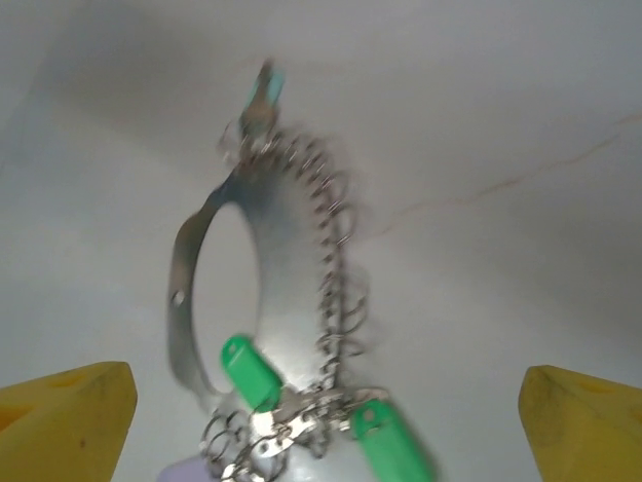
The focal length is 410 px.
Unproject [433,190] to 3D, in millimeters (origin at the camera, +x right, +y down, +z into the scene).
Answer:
(58, -26, 206)

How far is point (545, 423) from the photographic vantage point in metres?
0.084

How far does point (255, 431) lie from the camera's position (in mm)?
217

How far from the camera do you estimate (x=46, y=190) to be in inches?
13.32

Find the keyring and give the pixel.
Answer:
[273,250]

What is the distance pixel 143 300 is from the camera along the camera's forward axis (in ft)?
0.883

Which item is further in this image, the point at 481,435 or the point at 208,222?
the point at 208,222

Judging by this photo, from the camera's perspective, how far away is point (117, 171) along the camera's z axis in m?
0.307

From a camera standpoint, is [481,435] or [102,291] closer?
[481,435]

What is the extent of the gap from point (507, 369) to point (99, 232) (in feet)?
0.934

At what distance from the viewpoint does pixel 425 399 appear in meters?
0.187

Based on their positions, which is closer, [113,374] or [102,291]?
[113,374]

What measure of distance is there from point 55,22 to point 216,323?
1.183ft

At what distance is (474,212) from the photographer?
0.196 metres

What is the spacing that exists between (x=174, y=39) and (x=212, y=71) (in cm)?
5.7

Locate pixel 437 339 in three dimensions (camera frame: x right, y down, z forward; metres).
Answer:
(0.055, 0.047, 0.190)

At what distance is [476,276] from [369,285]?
52mm

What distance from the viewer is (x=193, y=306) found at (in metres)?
0.251
